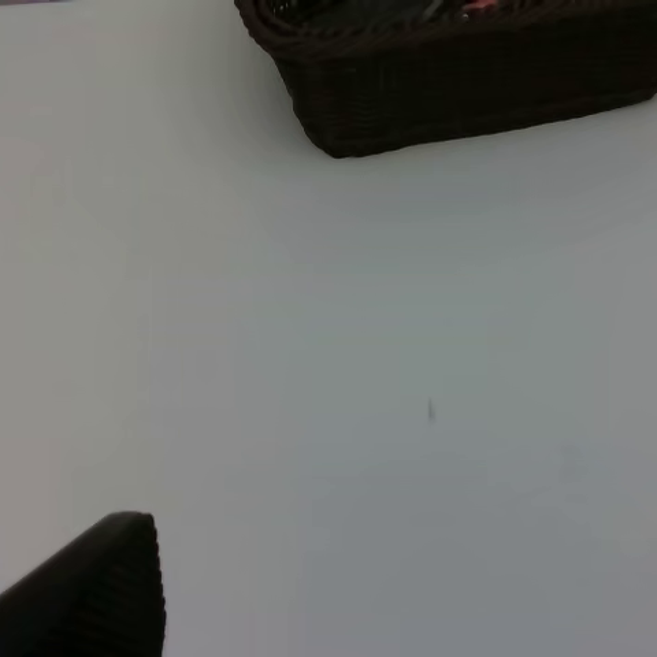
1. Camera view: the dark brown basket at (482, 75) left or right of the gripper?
Right
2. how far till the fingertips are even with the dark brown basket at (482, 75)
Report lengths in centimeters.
Approximately 39.3 cm
